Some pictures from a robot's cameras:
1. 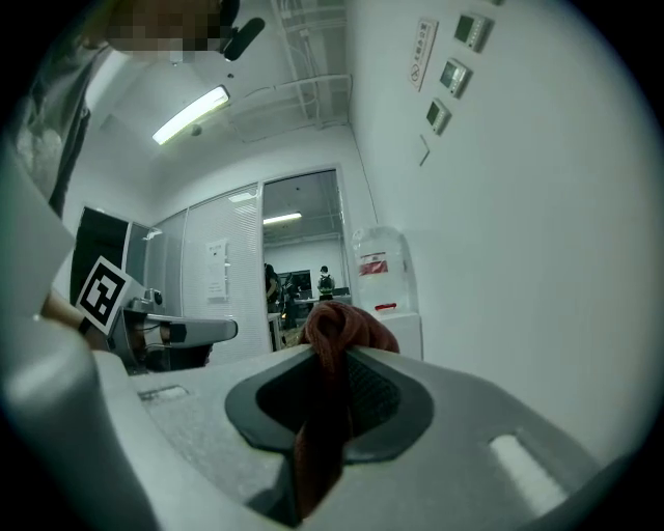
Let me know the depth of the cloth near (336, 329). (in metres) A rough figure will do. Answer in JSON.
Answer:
{"estimate_m": 0.1}
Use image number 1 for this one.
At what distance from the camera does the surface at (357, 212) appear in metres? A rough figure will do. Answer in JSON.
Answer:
{"estimate_m": 1.4}
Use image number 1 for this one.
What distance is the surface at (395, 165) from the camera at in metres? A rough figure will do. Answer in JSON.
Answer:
{"estimate_m": 0.7}
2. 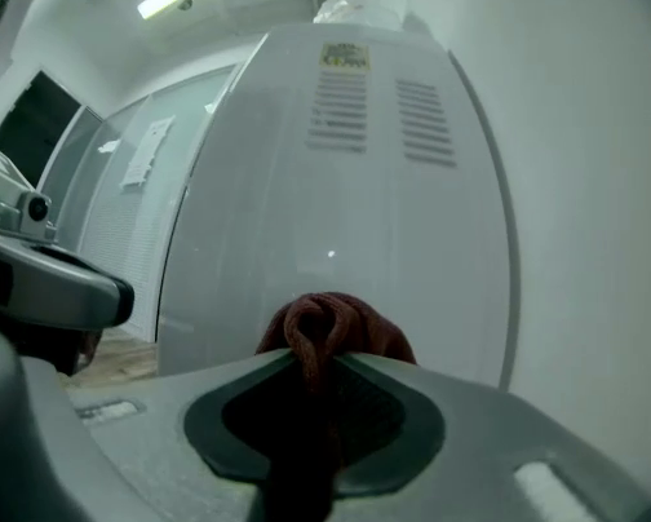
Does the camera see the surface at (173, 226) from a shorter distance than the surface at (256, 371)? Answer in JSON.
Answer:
{"estimate": false}
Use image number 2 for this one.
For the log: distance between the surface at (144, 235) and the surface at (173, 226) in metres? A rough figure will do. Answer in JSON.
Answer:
{"estimate_m": 0.3}
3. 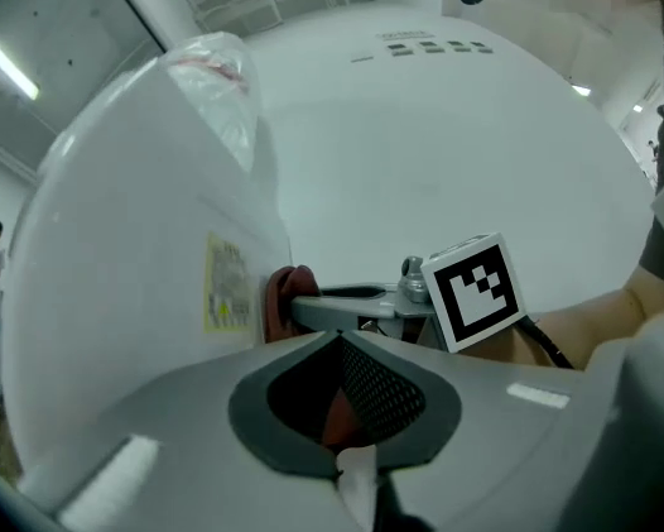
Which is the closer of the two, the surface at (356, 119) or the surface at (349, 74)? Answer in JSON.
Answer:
{"estimate": "surface at (356, 119)"}
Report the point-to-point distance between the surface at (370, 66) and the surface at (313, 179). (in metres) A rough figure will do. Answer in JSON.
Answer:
{"estimate_m": 0.5}
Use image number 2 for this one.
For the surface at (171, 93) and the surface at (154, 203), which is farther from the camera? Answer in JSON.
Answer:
{"estimate": "surface at (171, 93)"}
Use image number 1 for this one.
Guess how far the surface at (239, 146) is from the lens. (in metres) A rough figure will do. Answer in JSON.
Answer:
{"estimate_m": 1.8}
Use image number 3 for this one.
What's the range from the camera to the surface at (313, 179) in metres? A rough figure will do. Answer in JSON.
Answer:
{"estimate_m": 0.3}
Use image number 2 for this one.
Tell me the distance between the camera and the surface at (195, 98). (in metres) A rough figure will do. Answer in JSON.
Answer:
{"estimate_m": 1.2}
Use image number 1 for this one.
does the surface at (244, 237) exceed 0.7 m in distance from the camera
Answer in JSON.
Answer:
{"estimate": true}
